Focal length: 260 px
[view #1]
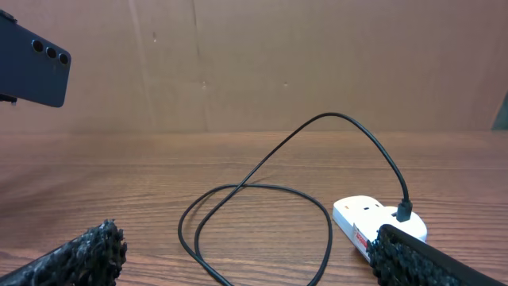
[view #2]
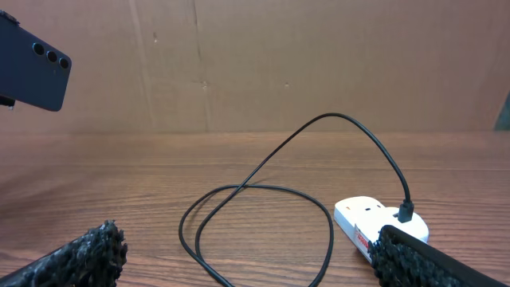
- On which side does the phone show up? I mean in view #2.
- Left.
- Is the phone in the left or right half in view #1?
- Left.
